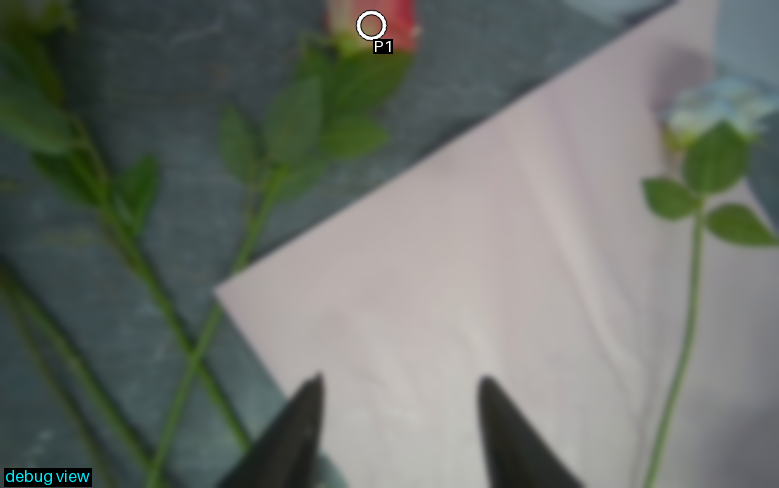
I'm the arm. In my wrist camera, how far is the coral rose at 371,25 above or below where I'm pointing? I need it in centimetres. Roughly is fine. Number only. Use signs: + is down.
-12
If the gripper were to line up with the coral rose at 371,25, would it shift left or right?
left
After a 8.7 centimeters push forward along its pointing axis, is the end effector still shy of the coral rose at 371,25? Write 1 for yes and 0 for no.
1
